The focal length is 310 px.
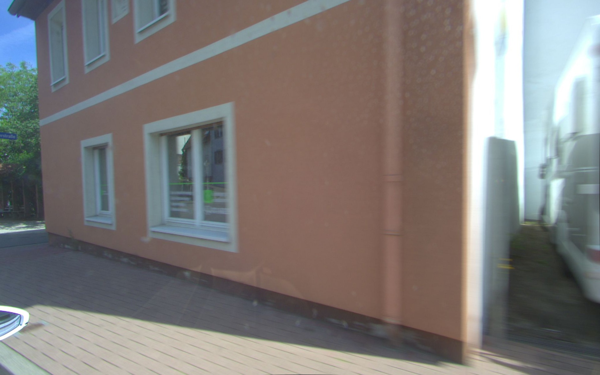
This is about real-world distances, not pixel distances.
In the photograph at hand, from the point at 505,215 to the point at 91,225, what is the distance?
36.5 ft

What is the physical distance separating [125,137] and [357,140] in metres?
4.38

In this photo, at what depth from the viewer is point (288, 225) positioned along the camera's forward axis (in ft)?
10.4

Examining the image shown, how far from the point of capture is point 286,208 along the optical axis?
3195 mm

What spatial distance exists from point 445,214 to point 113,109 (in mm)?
5734

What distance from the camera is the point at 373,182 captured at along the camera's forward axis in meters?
2.59

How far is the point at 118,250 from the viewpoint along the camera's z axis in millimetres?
5581

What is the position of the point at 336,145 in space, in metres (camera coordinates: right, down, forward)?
(0.33, -0.42, 2.80)

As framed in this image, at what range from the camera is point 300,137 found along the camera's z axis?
304 centimetres

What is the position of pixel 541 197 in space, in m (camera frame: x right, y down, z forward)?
(2.15, 0.03, 2.73)

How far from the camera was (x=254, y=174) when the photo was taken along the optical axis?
3451 millimetres

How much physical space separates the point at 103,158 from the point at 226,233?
3.70m

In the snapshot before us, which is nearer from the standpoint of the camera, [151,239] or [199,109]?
[199,109]

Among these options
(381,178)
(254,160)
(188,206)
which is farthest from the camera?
(188,206)

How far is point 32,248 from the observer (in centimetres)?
753

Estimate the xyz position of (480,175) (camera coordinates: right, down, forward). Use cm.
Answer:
(367, -35, 626)

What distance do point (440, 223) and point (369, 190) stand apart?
181 centimetres

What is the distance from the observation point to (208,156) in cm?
394

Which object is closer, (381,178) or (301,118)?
(381,178)

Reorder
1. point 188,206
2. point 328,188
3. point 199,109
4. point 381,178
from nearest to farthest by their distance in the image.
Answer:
point 381,178 → point 328,188 → point 199,109 → point 188,206

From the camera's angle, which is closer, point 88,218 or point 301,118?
point 301,118

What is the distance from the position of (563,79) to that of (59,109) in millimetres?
9230

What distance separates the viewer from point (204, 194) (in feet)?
13.2
